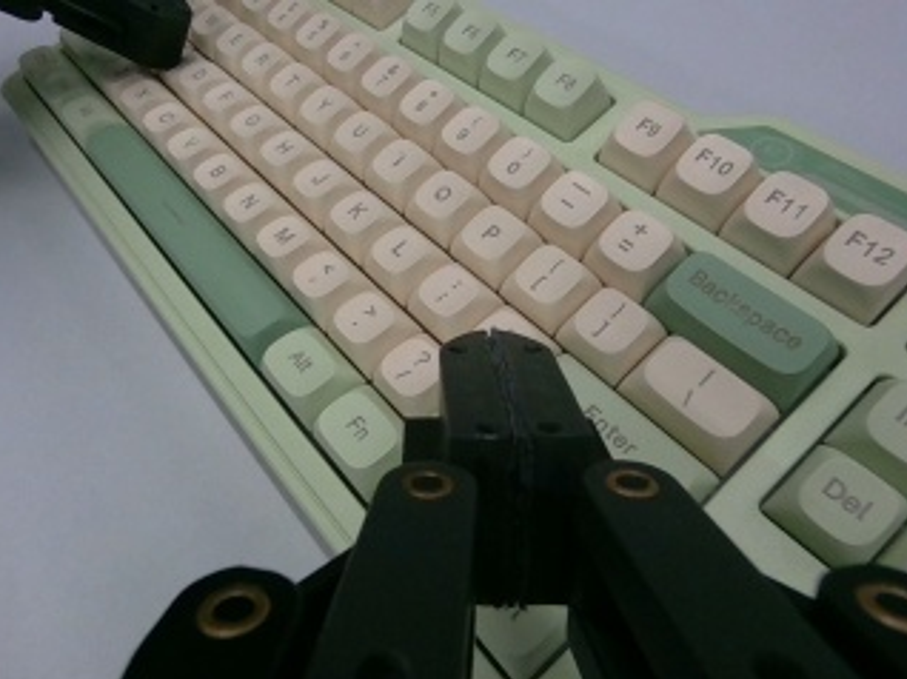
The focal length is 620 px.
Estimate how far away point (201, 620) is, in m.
0.054
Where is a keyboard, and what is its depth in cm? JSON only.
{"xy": [389, 181], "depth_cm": 17.1}
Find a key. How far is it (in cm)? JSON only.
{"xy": [685, 392], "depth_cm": 12.5}
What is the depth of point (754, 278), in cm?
13.8
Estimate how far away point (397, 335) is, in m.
0.147
